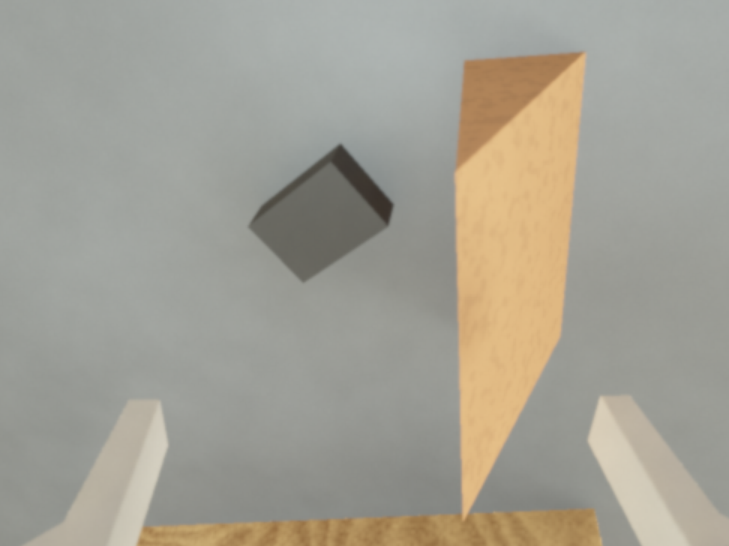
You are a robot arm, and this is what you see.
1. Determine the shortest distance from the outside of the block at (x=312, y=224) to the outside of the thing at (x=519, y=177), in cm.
2
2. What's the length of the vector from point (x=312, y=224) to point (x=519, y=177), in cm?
7
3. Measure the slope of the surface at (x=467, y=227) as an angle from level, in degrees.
67
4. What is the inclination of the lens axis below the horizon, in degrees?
55
